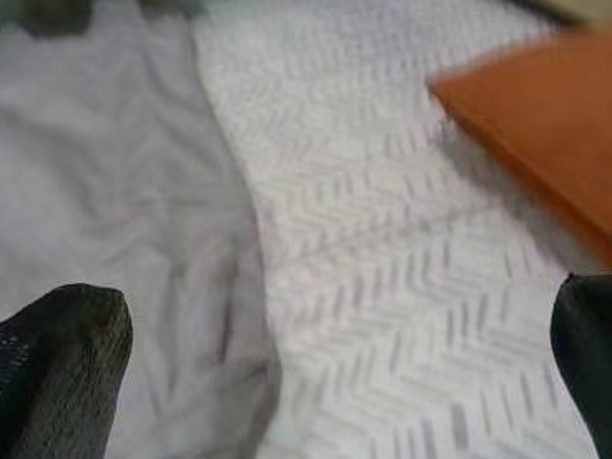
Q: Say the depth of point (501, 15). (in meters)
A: about 0.837 m
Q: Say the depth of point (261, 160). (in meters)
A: about 0.674 m
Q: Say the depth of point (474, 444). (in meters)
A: about 0.400 m
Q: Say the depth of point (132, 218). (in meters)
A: about 0.575 m
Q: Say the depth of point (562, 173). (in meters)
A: about 0.470 m
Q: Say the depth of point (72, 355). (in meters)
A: about 0.079 m
